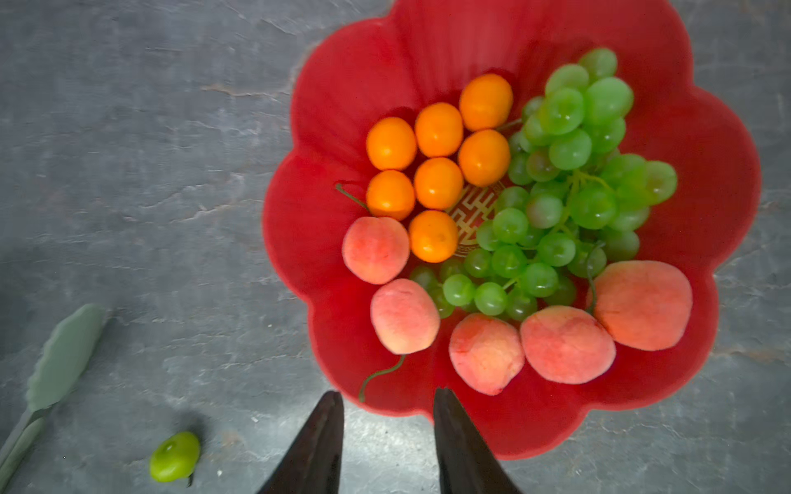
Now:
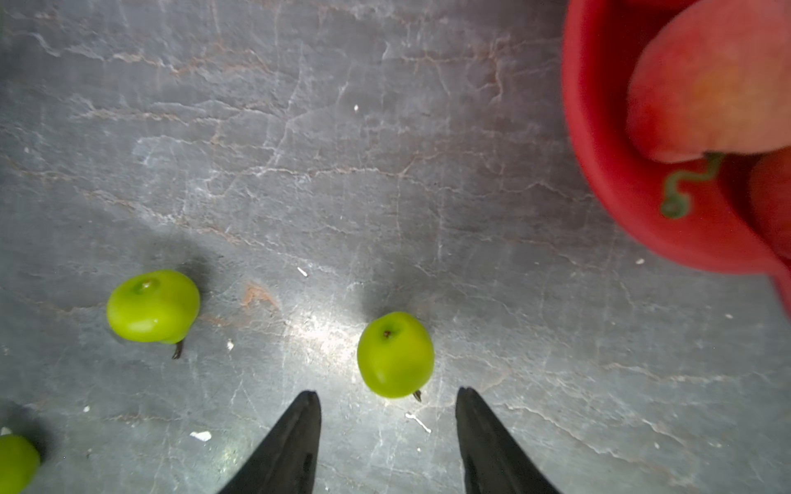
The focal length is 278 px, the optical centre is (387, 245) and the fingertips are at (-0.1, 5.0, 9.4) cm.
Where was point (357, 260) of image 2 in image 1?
[283, 408]
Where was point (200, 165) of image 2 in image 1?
[196, 367]
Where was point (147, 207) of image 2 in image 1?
[170, 395]
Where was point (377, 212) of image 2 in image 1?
[289, 378]
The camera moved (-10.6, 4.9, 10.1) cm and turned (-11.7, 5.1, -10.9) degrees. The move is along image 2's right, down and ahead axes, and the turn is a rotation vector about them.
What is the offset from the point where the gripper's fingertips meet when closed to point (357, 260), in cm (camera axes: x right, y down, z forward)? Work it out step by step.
In image 1: (283, 408)
Lens distortion: small
With the camera's turn undone = (283, 408) rotated by (11.7, -5.1, 10.9) degrees = (241, 321)
Parallax in x = 241 - 357 = -116 px
Pixels from centre = 241 - 387 = -146 px
Depth = (focal length * move right - pixels from centre * move ahead) / parallax = (278 * (-10.6) - (-146) * 10.1) / (-116) = (-2946.8 - (-1474.6)) / (-116) = -1472.2 / (-116) = 12.7 cm
Right of the camera = (x - centre x) * depth / focal length = (357 - 387) * 12.7 / 278 = -1.4 cm
Down from the camera = (y - centre y) * depth / focal length = (260 - 245) * 12.7 / 278 = 0.7 cm
From the fingertips = (right, down, depth) - fingertips = (-1.4, 0.7, 12.7) - (-0.1, 5.0, 9.4) = (-1.3, -4.3, 3.3) cm
Would closing now pinch that exact spot? no
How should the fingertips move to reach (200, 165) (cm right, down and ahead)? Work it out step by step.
In image 1: (196, 367)
Lens distortion: small, but non-square pixels can throw off triangulation
Depth by eye ~ 12.5 cm
Right of the camera ~ -8.4 cm
Down from the camera ~ -3.4 cm
From the fingertips = (right, down, depth) - fingertips = (-8.4, -3.4, 12.5) - (-0.1, 5.0, 9.4) = (-8.3, -8.4, 3.1) cm
Would closing now pinch that exact spot? no
